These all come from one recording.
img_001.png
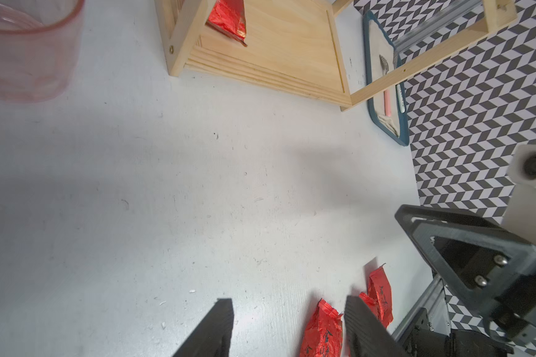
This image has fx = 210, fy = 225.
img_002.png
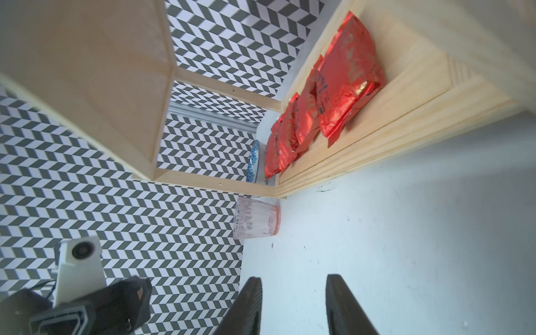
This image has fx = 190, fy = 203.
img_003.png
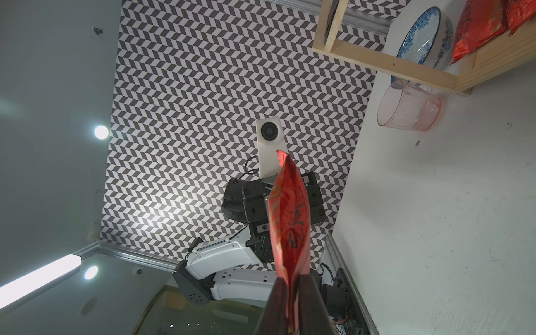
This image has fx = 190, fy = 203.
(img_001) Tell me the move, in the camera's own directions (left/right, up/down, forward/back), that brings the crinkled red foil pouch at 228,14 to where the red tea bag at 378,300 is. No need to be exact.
right by 22 cm, down by 34 cm, forward by 16 cm
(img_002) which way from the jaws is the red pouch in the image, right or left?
right
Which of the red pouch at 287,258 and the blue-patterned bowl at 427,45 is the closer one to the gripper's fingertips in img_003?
the red pouch
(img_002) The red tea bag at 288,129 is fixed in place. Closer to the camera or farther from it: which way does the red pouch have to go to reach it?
farther
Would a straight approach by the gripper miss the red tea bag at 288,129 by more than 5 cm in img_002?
no
